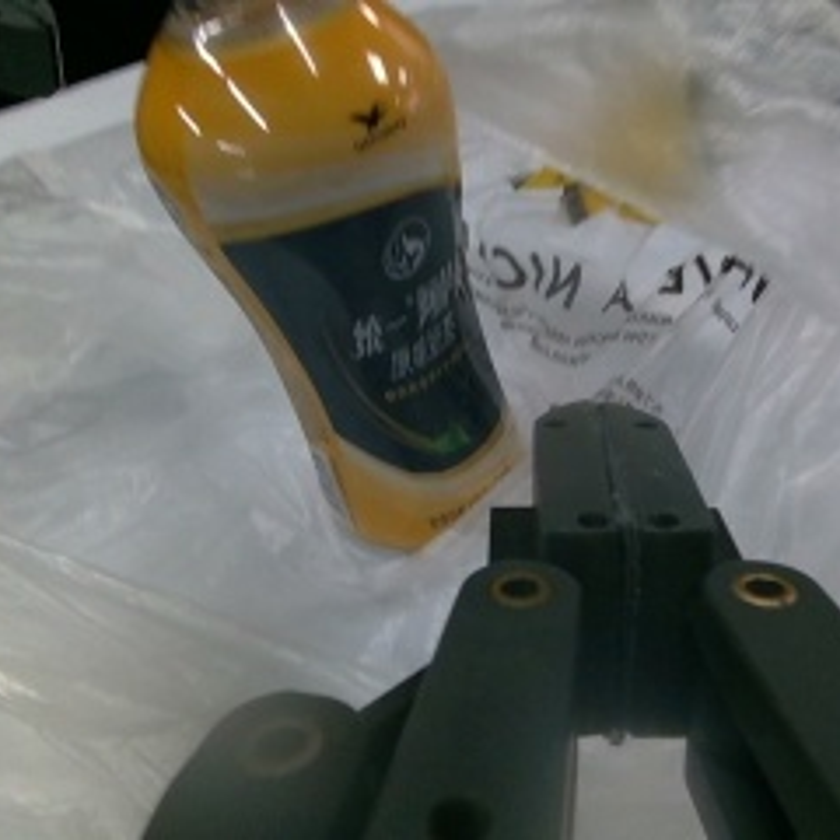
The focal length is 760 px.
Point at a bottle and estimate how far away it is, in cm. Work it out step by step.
Location: (337, 264)
Edges: (243, 308), (459, 185)
Size in the image = √((459 - 243)² + (308 - 185)²) = 249 px
Real size ≈ 5.2 cm
Depth = focal length · real size / size in the image = 760 · 5.2 / 249 = 15.9 cm
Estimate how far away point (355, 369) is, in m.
0.17
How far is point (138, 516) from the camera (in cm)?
23.8
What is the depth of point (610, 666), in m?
0.08
